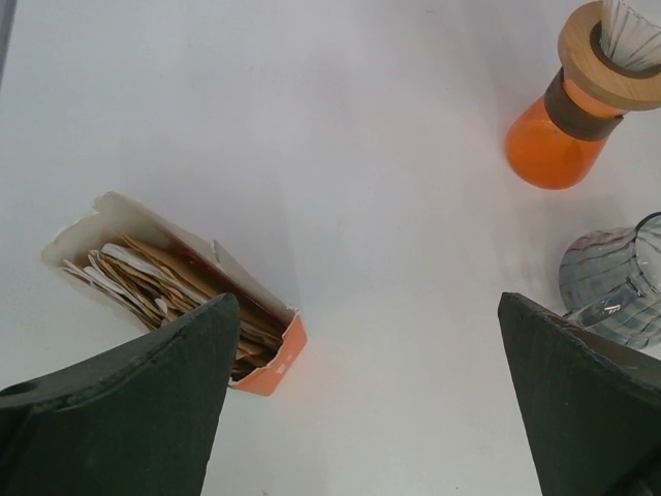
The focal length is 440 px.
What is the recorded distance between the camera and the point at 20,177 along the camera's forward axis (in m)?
0.431

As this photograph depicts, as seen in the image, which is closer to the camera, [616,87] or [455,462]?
[616,87]

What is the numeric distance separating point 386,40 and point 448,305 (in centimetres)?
30.9

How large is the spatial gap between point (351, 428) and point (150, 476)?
27.8 centimetres

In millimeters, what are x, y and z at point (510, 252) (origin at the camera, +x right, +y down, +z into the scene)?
(170, 4, 403)

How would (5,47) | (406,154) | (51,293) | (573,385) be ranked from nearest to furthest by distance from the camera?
(573,385) → (51,293) → (406,154) → (5,47)

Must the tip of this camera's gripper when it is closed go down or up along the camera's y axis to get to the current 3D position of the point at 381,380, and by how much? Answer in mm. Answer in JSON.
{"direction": "down", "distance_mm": 91}

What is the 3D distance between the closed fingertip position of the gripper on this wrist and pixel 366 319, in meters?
0.237

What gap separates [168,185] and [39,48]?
0.218 m

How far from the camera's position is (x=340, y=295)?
1.277 ft

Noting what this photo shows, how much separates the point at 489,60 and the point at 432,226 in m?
0.225

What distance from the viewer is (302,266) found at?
39.9 cm

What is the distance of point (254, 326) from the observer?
29.8 cm

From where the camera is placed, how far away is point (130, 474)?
0.285ft

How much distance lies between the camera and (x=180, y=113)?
1.503 feet

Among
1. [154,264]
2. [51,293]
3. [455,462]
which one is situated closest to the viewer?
[154,264]

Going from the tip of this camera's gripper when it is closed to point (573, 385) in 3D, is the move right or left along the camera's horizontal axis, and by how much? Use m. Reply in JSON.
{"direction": "right", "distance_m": 0.039}

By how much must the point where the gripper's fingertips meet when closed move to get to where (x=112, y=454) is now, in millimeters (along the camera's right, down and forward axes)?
(-51, 18, -68)

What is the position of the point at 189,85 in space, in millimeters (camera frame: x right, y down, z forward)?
(-143, -167, 471)

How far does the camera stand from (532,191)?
16.79 inches

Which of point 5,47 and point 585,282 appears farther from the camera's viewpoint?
point 5,47

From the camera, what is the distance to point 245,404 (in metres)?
0.357

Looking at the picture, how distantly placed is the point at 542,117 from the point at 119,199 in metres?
0.340

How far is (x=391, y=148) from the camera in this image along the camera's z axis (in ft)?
1.459

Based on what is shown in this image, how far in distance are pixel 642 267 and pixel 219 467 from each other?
1.177 ft

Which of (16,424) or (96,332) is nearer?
(16,424)

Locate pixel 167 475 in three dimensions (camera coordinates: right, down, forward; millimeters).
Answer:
(-36, 50, 101)
